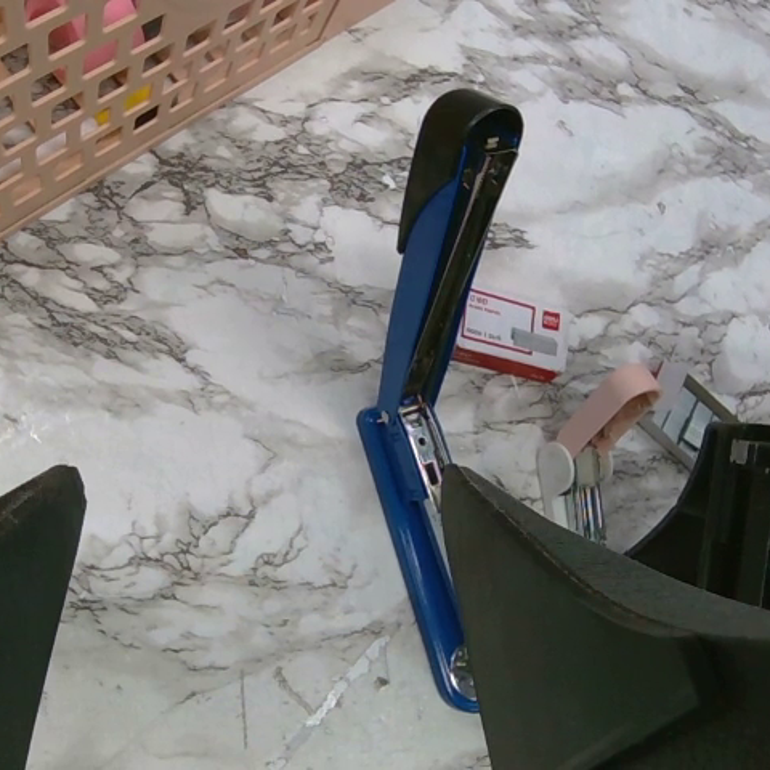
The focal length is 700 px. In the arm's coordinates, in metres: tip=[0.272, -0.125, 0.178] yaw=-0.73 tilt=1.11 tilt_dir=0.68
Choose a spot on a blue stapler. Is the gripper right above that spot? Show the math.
Blue stapler: pixel (474, 127)
Where the gripper would land: (156, 512)
Error right in the image ≈ 0.075 m
Error up in the image ≈ 0.114 m
Image right, in the arm's axes = (cos(yaw), sin(yaw)) = (cos(-0.73), sin(-0.73)) = (0.745, -0.667)
Image up, in the arm's axes = (-sin(yaw), cos(yaw)) = (0.667, 0.745)
Move = error right × image right + error up × image up = 0.075 × (0.745, -0.667) + 0.114 × (0.667, 0.745) = (0.132, 0.035) m
New position = tip + move = (0.272, -0.125) + (0.132, 0.035) = (0.404, -0.090) m
Length of the move = √(0.132² + 0.035²) = 0.137 m
Lined up (within 0.02 m)? 0.137 ≥ 0.02, so no
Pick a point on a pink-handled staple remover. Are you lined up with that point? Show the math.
Pink-handled staple remover: pixel (573, 457)
Where the gripper would land: (156, 512)
Error right in the image ≈ 0.201 m
Error up in the image ≈ 0.027 m
Image right, in the arm's axes = (cos(yaw), sin(yaw)) = (cos(-0.73), sin(-0.73)) = (0.745, -0.667)
Image up, in the arm's axes = (-sin(yaw), cos(yaw)) = (0.667, 0.745)
Move = error right × image right + error up × image up = 0.201 × (0.745, -0.667) + 0.027 × (0.667, 0.745) = (0.168, -0.114) m
New position = tip + move = (0.272, -0.125) + (0.168, -0.114) = (0.440, -0.239) m
Length of the move = √(0.168² + (-0.114)²) = 0.203 m
Lined up (within 0.02 m)? 0.203 ≥ 0.02, so no
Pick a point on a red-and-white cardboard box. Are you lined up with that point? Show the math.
Red-and-white cardboard box: pixel (510, 336)
Where the gripper would land: (156, 512)
Error right in the image ≈ 0.174 m
Error up in the image ≈ 0.090 m
Image right, in the arm's axes = (cos(yaw), sin(yaw)) = (cos(-0.73), sin(-0.73)) = (0.745, -0.667)
Image up, in the arm's axes = (-sin(yaw), cos(yaw)) = (0.667, 0.745)
Move = error right × image right + error up × image up = 0.174 × (0.745, -0.667) + 0.090 × (0.667, 0.745) = (0.190, -0.049) m
New position = tip + move = (0.272, -0.125) + (0.190, -0.049) = (0.462, -0.174) m
Length of the move = √(0.190² + (-0.049)²) = 0.196 m
Lined up (within 0.02 m)? 0.196 ≥ 0.02, so no
